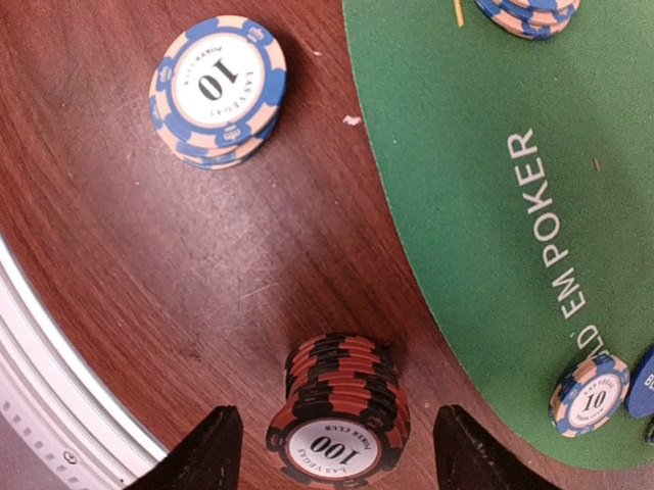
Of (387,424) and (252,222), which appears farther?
(252,222)

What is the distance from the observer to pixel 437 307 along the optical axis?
0.109m

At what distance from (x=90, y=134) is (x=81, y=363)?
4.11 inches

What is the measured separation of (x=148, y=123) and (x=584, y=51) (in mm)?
154

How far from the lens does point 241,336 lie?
4.63 inches

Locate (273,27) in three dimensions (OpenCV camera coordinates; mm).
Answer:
(-19, -68, 94)

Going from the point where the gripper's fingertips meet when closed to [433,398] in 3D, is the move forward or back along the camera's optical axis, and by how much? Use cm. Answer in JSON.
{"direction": "forward", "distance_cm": 2.8}

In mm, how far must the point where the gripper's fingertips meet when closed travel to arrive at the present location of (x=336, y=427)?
9

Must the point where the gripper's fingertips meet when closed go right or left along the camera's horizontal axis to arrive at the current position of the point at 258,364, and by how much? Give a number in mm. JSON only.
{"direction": "left", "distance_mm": 29}

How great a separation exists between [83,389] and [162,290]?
0.084m

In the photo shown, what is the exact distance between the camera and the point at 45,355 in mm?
128

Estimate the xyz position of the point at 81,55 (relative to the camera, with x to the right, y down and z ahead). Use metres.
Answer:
(-0.098, -0.073, 0.096)

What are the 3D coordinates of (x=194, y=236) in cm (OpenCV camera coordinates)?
(-4.6, -0.2, 11.0)

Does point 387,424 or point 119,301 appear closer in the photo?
point 387,424

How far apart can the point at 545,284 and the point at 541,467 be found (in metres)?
0.109

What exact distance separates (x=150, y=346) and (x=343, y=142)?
4.18 inches

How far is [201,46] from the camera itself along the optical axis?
8.4 cm

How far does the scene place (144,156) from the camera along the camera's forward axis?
0.105 metres

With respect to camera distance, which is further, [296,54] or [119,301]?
[119,301]

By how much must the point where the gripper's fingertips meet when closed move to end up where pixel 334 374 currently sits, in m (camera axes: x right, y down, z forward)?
(-0.001, -0.017, 0.002)

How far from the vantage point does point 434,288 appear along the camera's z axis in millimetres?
108

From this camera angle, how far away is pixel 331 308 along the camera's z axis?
0.113 m

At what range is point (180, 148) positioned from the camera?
0.093m

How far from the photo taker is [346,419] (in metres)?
0.084

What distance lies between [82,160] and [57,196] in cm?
2.1
